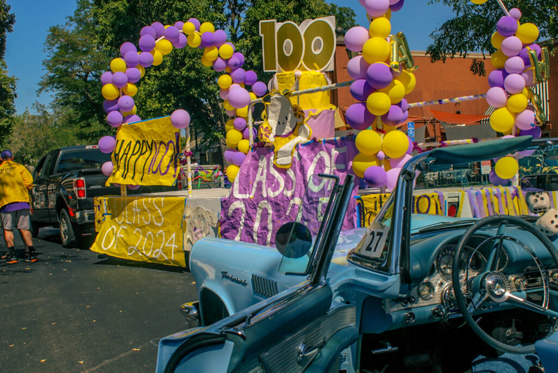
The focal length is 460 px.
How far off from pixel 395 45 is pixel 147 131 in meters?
4.52

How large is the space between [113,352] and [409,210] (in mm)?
3091

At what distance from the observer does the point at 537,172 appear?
5.94 meters

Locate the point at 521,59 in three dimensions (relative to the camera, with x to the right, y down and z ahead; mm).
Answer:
(3875, -2027, 7305)

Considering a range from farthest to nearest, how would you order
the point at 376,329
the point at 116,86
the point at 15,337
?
1. the point at 116,86
2. the point at 15,337
3. the point at 376,329

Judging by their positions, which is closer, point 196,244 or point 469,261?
point 469,261

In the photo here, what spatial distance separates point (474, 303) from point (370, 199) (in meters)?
3.42

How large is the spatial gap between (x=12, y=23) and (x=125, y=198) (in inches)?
459

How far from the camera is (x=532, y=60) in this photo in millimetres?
7383

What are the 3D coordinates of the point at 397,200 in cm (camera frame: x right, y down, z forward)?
(60, 7, 232)

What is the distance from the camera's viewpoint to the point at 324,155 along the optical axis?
6535 millimetres

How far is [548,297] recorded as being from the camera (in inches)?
98.7

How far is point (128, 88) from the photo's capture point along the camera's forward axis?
9.35 meters

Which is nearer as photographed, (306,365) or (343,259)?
(306,365)

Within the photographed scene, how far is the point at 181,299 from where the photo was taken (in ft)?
18.7

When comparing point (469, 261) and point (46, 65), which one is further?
point (46, 65)

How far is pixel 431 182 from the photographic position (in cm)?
539

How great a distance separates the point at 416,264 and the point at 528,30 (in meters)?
6.66

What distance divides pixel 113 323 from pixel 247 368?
3746 millimetres

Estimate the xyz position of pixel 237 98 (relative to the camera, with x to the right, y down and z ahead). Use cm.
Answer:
(-86, -181, 939)

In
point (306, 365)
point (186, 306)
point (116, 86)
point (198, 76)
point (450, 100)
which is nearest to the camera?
point (306, 365)

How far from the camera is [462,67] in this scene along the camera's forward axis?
91.2 feet

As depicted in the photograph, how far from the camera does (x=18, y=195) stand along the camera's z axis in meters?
8.41
